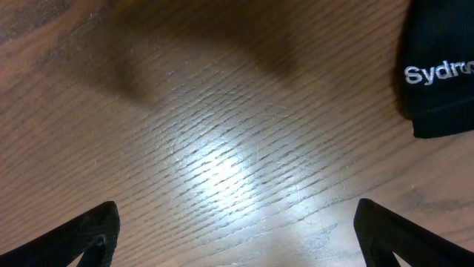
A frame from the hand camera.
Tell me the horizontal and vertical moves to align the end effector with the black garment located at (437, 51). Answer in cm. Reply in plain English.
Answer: 9.9 cm to the right and 5.9 cm up to line up with the black garment located at (437, 51).
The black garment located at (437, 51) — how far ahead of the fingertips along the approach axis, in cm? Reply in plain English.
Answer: Around 5.2 cm forward.
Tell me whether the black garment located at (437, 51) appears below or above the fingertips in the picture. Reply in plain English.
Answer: In the picture, the black garment located at (437, 51) is above the fingertips.
